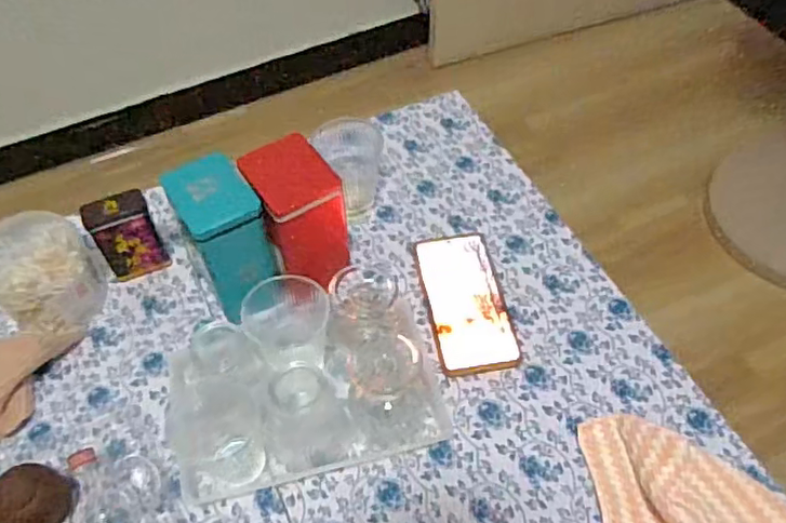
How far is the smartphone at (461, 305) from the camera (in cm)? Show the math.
Opposite edges: (451, 236), (484, 372)
Physical size across the view ~ 14.1 cm
Size in the image = sqrt((484 - 451)**2 + (372 - 236)**2) = 140 px
Focal length ~ 650 px
Distance from the camera = focal length * physical size / size in the image = 650 * 14.1 / 140 = 65.5 cm
